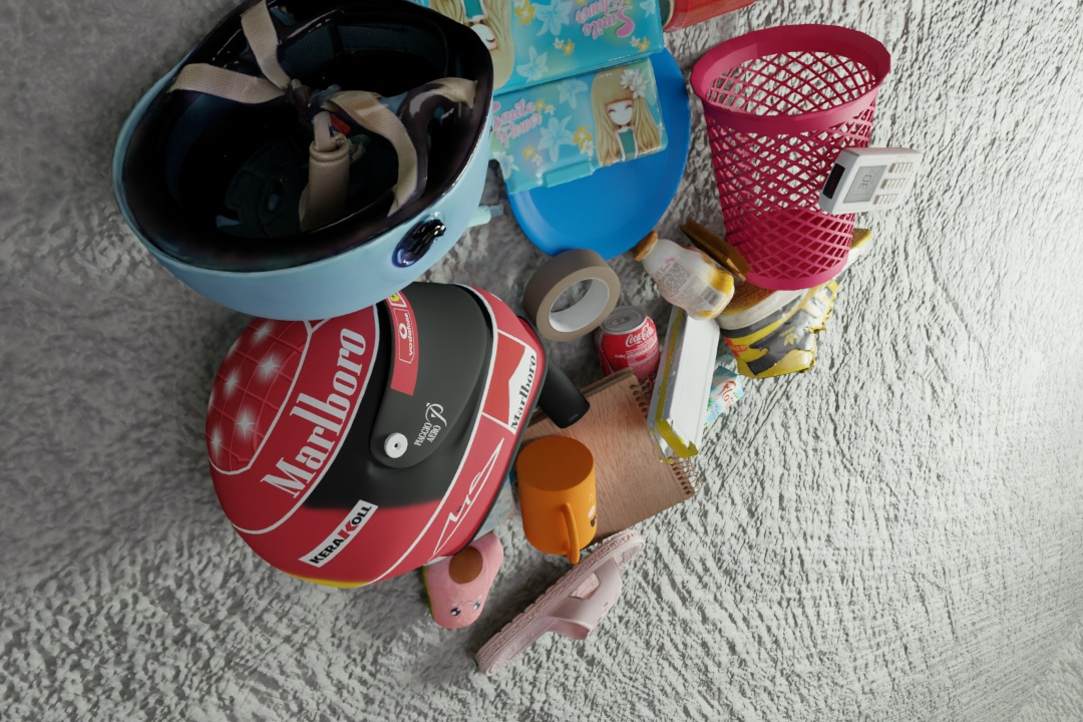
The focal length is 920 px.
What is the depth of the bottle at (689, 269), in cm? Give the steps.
Opposite edges: (639, 242), (724, 309)
Real size across the view ≈ 11.4 cm
Size in the image = sqrt((724 - 639)^2 + (309 - 242)^2) = 108 px
Depth = focal length * real size / size in the image = 920 * 11.4 / 108 = 97.1 cm
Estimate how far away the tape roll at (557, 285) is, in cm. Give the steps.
Opposite edges: (532, 323), (609, 265)
Real size across the view ≈ 9.5 cm
Size in the image = sqrt((609 - 532)^2 + (323 - 265)^2) = 96 px
Depth = focal length * real size / size in the image = 920 * 9.5 / 96 = 91.0 cm
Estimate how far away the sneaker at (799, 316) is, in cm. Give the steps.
Opposite edges: (716, 319), (870, 245)
Real size across the view ≈ 20.3 cm
Size in the image = sqrt((870 - 716)^2 + (319 - 245)^2) = 171 px
Depth = focal length * real size / size in the image = 920 * 20.3 / 171 = 109.2 cm
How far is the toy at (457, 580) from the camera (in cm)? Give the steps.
Opposite edges: (427, 596), (503, 556)
Real size across the view ≈ 9.0 cm
Size in the image = sqrt((503 - 427)^2 + (596 - 556)^2) = 86 px
Depth = focal length * real size / size in the image = 920 * 9.0 / 86 = 96.3 cm
